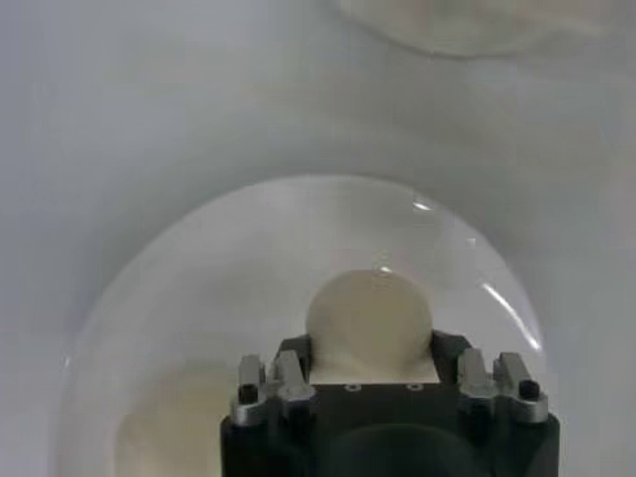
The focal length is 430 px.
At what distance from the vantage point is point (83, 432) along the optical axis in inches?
9.83

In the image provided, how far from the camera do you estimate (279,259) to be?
0.265 m

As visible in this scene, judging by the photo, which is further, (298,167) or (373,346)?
(298,167)

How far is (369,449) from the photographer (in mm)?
126

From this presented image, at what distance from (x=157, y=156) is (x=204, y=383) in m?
0.139

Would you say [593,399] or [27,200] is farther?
[593,399]

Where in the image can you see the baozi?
[367, 320]

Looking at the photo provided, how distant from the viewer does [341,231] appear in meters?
0.267

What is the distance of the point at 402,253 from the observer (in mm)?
274

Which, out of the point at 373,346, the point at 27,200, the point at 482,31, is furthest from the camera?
the point at 482,31

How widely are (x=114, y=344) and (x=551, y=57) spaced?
0.345 meters

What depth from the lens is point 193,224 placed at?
0.253m

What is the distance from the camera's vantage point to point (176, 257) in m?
0.253

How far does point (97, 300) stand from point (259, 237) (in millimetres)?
101

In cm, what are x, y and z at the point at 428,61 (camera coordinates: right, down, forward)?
(7.5, -12.0, 28.5)

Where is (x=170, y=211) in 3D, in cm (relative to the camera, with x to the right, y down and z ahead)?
(-8.8, -1.6, 26.5)

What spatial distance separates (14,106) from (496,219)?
0.304 meters

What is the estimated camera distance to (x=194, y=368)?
0.856 ft
